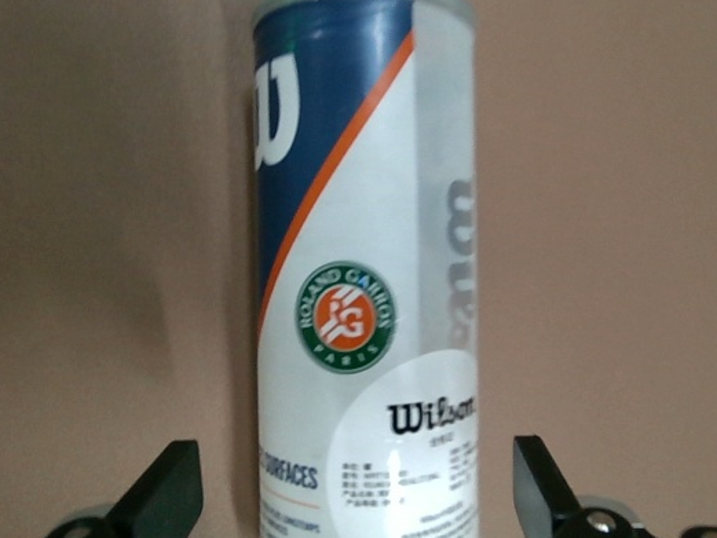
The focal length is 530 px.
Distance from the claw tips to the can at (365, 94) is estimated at 108 millimetres.
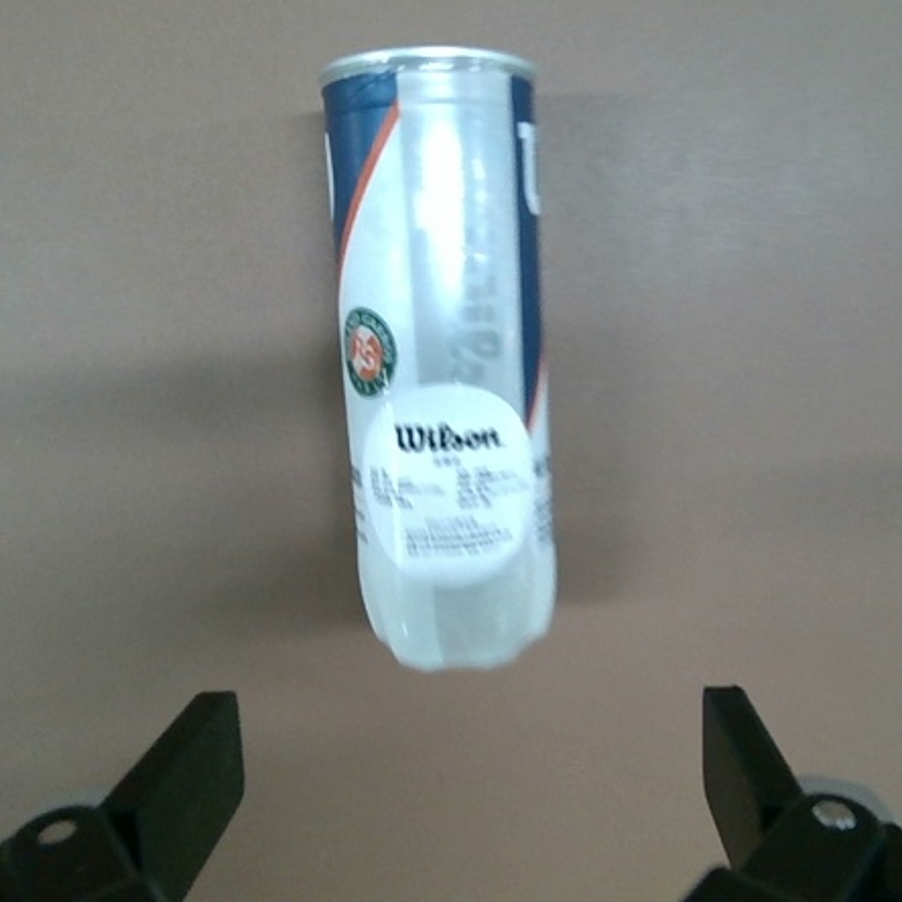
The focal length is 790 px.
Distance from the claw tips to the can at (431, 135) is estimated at 168 millimetres.
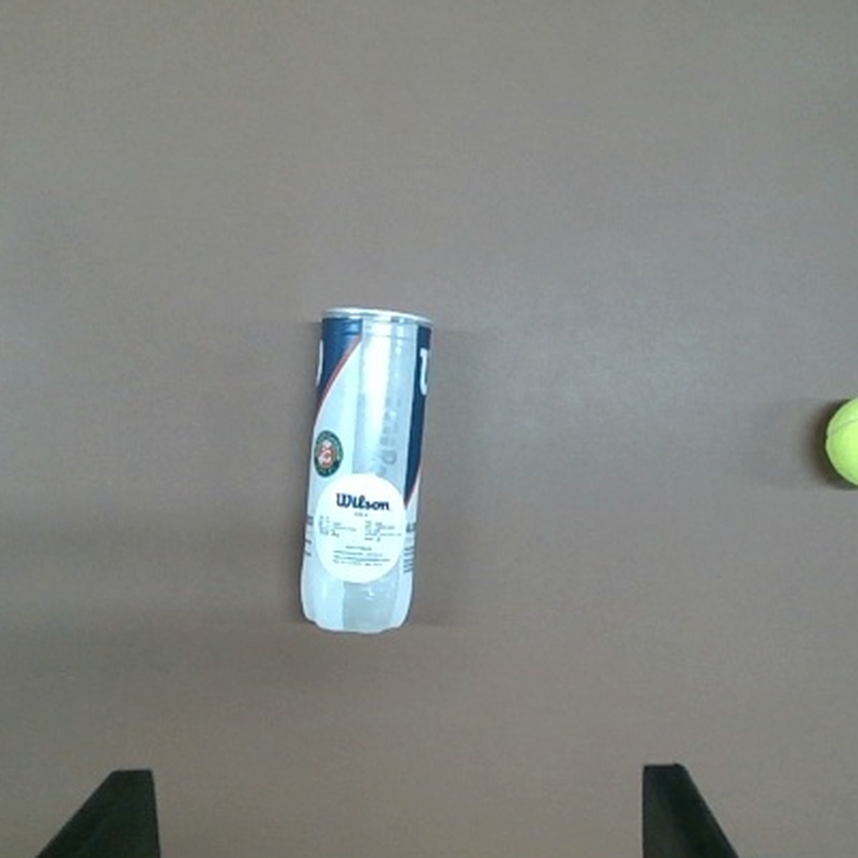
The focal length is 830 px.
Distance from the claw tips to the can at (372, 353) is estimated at 388 millimetres.
